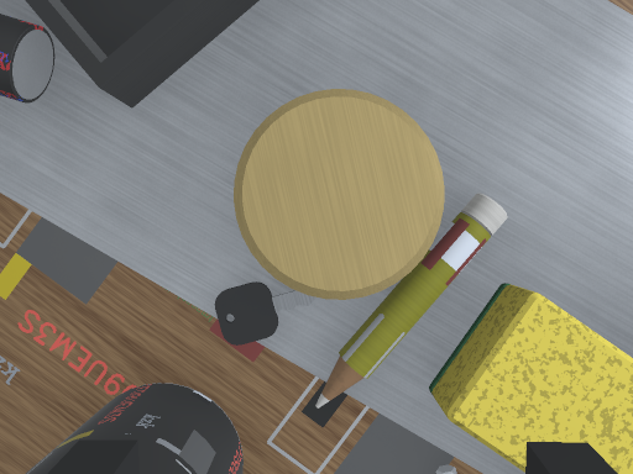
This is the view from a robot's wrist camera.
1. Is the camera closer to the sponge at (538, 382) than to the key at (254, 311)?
yes
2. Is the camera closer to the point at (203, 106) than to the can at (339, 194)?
no
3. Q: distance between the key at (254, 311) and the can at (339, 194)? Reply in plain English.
distance from the key at (254, 311) to the can at (339, 194) is roughly 7.1 cm
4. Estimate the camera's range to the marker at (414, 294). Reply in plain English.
Along the camera's viewing axis, the marker at (414, 294) is 23.9 cm out.
